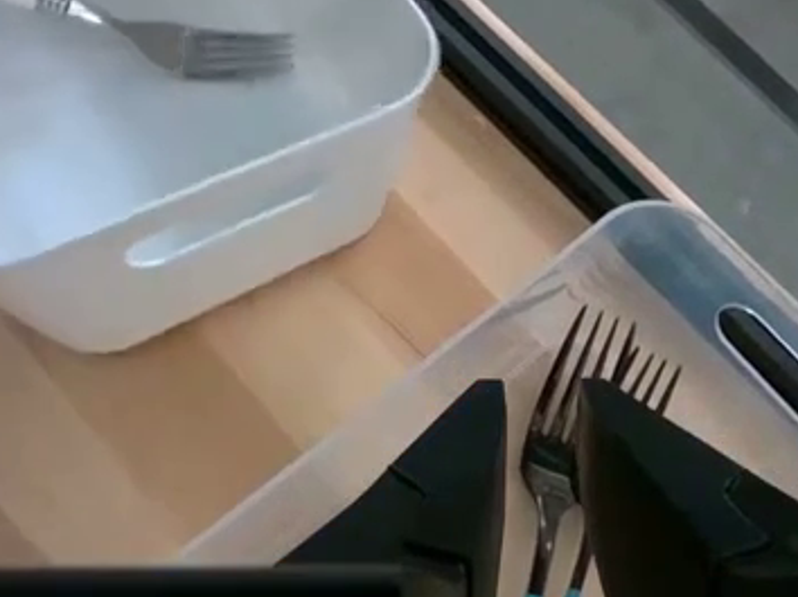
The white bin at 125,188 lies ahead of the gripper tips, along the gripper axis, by 15.5 centimetres.
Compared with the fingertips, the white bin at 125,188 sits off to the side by 13.7 centimetres left.
